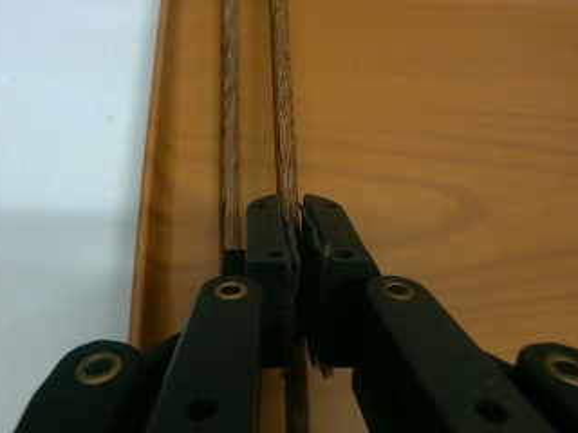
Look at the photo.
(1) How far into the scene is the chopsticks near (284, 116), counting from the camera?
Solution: 125 mm
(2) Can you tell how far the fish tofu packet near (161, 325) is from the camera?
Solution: Not found
